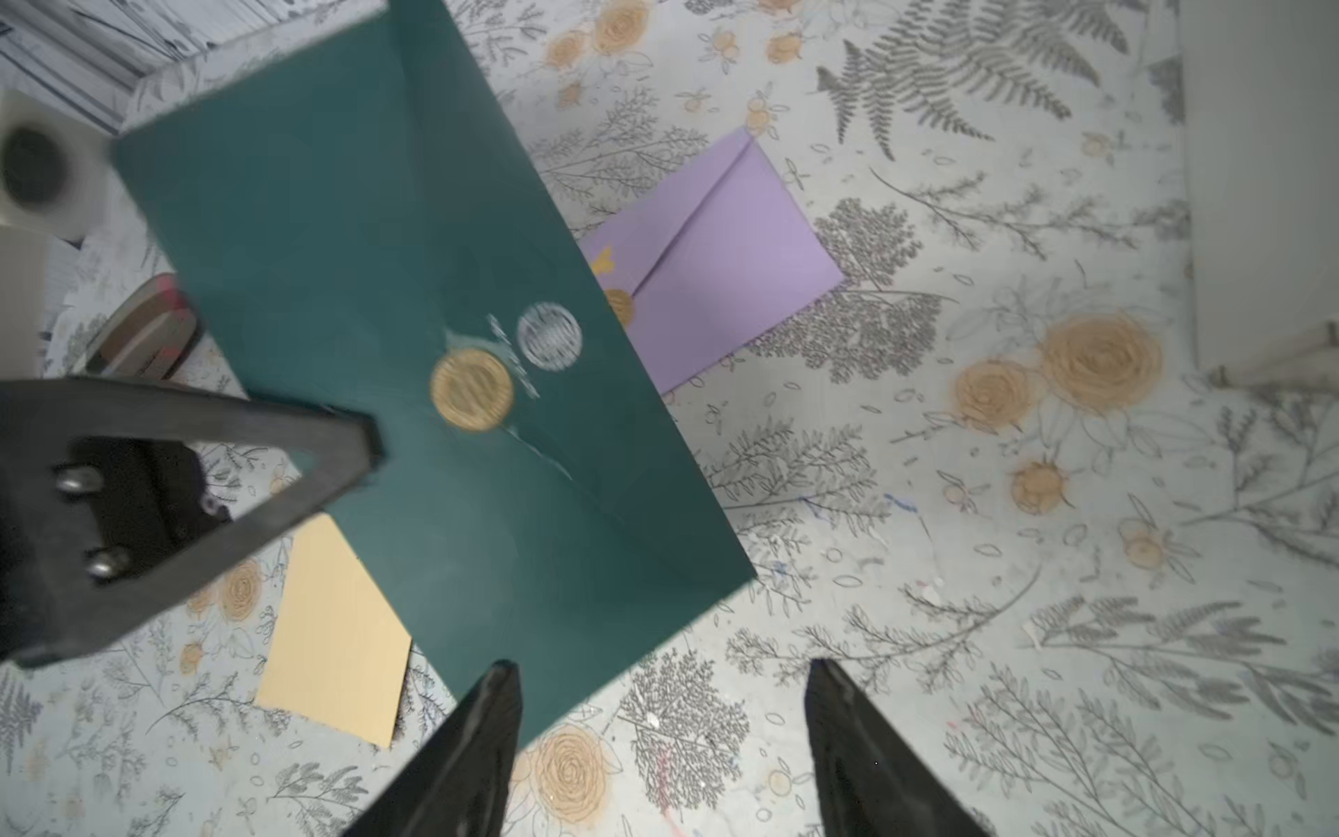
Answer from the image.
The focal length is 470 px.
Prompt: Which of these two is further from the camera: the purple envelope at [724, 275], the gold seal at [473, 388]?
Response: purple envelope

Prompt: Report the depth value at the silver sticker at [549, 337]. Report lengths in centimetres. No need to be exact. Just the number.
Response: 15

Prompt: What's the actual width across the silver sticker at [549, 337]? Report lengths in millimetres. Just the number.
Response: 20

